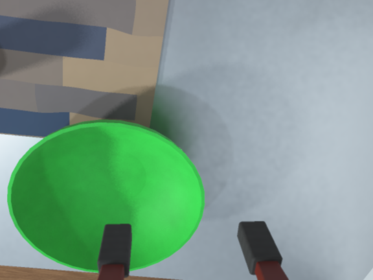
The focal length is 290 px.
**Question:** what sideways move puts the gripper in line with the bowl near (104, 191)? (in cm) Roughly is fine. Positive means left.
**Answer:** 6

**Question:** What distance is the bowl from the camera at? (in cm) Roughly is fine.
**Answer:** 30

